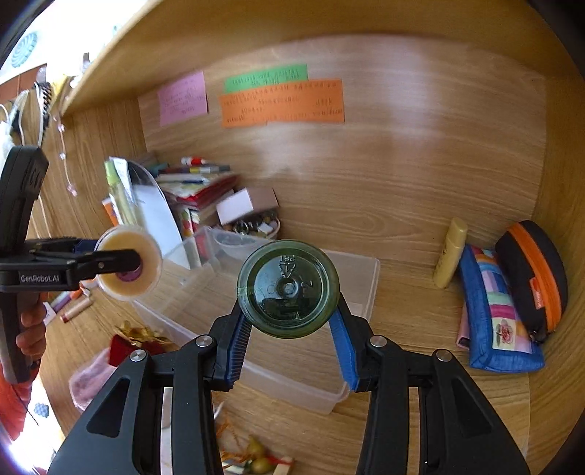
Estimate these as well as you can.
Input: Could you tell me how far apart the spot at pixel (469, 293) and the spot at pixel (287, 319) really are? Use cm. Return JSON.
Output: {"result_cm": 25.0}
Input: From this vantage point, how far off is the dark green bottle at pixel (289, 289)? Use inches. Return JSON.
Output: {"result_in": 3.7}
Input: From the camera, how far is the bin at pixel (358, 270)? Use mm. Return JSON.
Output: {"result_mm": 251}
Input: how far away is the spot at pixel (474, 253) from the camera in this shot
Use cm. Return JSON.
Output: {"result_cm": 23.4}
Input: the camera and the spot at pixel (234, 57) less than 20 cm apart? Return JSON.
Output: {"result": false}
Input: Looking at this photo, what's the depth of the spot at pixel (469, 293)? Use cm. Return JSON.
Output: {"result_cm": 20.6}
